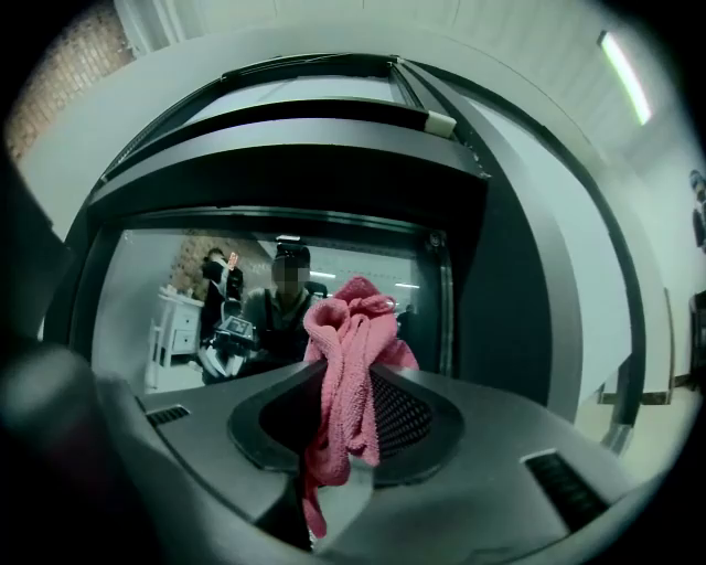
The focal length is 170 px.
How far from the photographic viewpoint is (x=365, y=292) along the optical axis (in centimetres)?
12.1

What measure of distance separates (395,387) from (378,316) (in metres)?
0.05

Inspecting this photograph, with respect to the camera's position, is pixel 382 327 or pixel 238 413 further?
pixel 382 327

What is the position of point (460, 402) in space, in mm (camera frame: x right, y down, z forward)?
(43, 48, 50)

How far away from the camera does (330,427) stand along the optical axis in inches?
3.50

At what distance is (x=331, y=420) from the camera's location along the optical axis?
9.0 centimetres

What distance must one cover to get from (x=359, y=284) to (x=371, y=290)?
10 mm

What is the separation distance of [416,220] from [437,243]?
38 mm

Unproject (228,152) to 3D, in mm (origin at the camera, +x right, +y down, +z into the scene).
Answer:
(-114, -120, 112)

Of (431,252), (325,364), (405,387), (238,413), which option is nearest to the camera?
(238,413)

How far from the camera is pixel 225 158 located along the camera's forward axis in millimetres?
117

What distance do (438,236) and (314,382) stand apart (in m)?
0.19

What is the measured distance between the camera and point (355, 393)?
94 millimetres

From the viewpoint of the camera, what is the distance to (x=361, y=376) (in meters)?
0.10

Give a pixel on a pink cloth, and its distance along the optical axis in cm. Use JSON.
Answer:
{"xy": [350, 338], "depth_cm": 10.7}

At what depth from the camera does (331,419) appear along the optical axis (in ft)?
0.29

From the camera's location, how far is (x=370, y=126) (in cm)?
12.0
